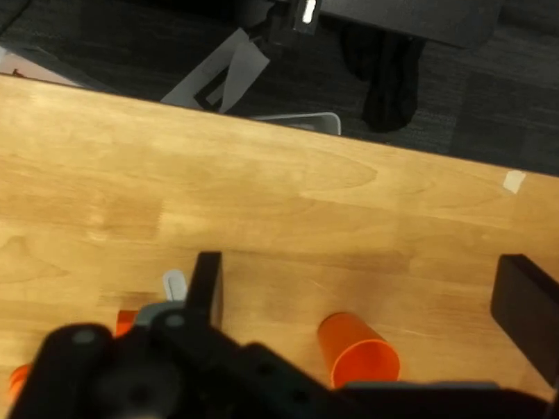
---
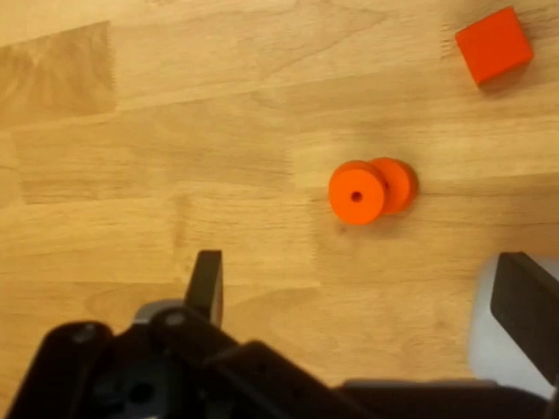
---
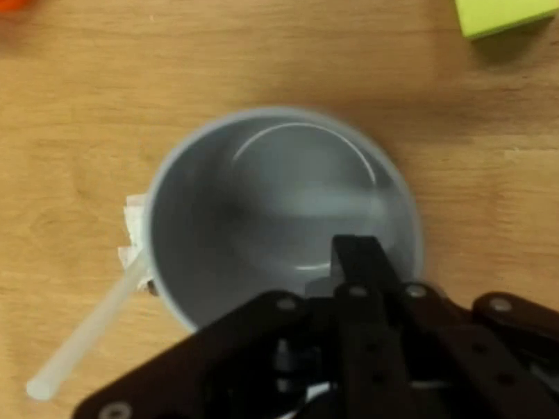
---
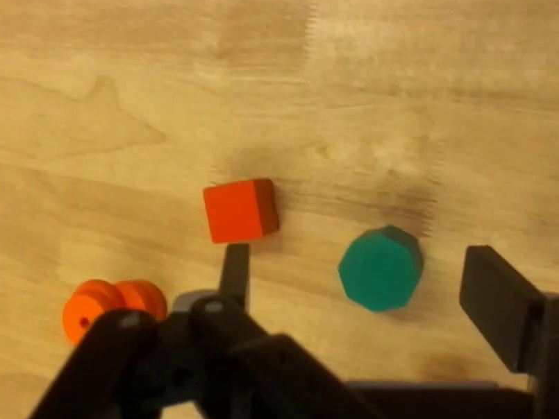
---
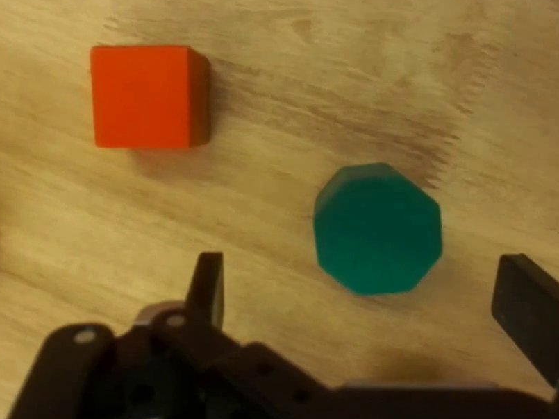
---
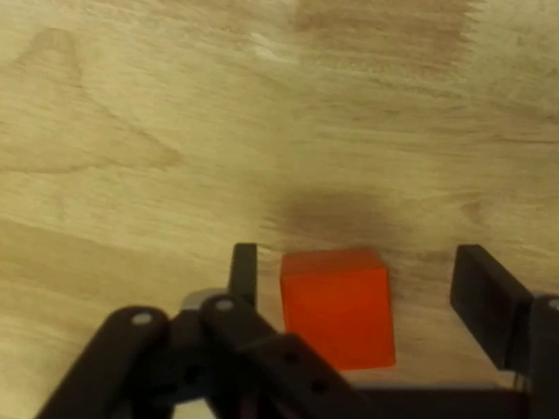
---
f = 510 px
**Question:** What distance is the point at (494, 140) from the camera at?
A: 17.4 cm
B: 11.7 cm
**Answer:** A

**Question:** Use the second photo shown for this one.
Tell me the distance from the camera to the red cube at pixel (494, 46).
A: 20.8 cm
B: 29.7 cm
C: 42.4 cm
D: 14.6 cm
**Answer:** B

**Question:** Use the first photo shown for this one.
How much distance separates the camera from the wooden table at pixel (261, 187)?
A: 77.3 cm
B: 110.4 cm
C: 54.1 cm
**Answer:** C

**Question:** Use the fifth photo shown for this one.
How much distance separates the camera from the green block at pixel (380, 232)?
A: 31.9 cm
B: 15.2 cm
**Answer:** B

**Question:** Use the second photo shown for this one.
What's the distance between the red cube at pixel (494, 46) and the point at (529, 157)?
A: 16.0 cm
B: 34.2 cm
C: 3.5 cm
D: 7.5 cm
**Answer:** D

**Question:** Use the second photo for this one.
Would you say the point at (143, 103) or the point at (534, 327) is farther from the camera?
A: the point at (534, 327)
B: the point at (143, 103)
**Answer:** B

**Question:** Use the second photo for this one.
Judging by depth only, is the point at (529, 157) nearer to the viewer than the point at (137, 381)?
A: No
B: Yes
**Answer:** A

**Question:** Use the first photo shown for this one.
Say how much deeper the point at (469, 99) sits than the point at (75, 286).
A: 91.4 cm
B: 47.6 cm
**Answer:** A

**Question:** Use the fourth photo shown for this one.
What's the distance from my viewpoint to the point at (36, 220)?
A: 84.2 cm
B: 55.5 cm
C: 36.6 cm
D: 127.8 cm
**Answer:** C

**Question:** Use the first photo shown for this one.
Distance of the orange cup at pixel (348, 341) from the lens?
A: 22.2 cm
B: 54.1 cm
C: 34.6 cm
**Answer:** B

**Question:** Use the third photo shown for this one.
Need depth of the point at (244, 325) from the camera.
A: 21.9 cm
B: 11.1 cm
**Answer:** B

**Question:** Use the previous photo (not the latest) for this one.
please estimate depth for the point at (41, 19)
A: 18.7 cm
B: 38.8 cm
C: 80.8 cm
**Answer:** A

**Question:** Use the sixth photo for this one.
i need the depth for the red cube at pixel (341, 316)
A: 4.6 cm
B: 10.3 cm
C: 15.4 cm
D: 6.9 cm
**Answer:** C

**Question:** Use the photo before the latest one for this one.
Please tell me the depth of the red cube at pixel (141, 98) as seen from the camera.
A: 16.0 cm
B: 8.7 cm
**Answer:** A

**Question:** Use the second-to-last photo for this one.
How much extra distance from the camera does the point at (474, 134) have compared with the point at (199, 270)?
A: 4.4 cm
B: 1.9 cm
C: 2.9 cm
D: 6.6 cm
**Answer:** A

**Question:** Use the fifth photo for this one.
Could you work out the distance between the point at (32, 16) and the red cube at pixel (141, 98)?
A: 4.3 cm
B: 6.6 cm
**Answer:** B

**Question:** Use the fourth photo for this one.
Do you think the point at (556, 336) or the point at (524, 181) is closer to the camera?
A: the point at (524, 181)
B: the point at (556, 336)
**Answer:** B

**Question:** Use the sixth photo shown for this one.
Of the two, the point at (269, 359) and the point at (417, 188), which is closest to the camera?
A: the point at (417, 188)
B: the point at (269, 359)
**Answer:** B

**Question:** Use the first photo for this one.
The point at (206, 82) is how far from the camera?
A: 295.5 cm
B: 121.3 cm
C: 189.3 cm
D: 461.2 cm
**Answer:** B

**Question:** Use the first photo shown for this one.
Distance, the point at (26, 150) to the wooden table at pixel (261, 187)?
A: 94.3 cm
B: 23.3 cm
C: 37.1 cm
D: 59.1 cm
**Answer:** B

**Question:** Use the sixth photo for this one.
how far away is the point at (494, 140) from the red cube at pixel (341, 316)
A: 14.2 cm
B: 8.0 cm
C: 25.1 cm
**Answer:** B

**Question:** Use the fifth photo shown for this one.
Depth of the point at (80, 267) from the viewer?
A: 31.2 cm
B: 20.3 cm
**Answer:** B

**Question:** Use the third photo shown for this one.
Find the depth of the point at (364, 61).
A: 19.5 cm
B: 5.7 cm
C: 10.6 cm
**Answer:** A

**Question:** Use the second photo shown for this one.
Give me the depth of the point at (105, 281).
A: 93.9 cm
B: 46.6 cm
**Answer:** B

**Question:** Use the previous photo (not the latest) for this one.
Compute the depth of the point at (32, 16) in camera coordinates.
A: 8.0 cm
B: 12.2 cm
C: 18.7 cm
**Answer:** C

